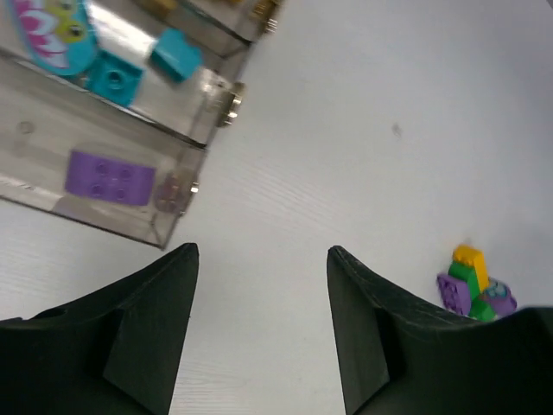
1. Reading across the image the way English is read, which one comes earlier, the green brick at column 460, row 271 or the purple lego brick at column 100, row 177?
The purple lego brick.
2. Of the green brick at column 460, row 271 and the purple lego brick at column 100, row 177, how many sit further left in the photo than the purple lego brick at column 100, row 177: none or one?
None.
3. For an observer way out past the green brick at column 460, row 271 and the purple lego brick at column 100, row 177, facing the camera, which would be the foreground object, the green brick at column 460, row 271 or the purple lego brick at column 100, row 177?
The green brick.
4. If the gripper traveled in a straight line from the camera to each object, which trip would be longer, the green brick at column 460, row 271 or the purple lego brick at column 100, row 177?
The green brick.
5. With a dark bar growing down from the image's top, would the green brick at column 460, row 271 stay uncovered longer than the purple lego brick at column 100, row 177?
Yes.
